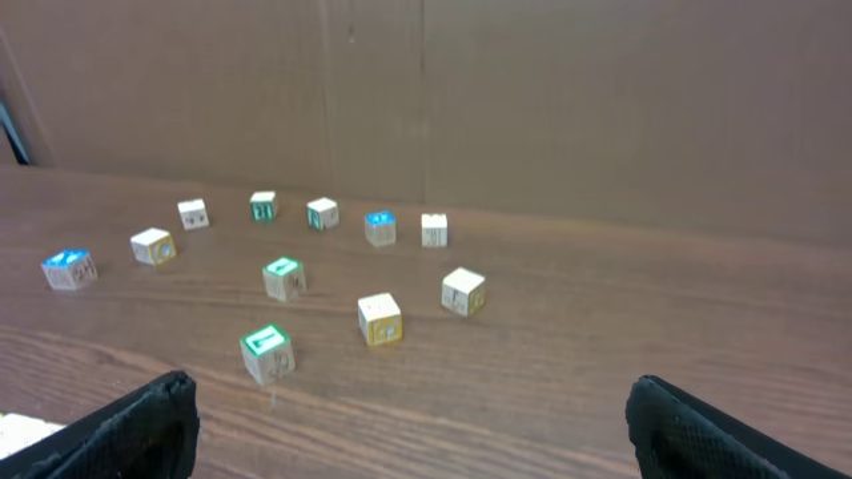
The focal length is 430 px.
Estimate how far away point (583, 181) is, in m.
0.573
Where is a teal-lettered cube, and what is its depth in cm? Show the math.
Position in the image: (264, 345)
Edge pixels: (257, 330), (280, 378)
Apparent size = √((280 − 257)² + (378 − 330)²) = 53 px
Actual size ≈ 4.1 cm
Depth = focal length × actual size ÷ apparent size = 430 × 4.1 ÷ 53 = 33.3 cm
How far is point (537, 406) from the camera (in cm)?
31.3
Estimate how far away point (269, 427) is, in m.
0.298
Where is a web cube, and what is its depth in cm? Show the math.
Position in the image: (69, 270)
Edge pixels: (61, 253), (78, 287)
Apparent size = √((78 − 61)² + (287 − 253)²) = 38 px
Actual size ≈ 4.1 cm
Depth = focal length × actual size ÷ apparent size = 430 × 4.1 ÷ 38 = 46.4 cm
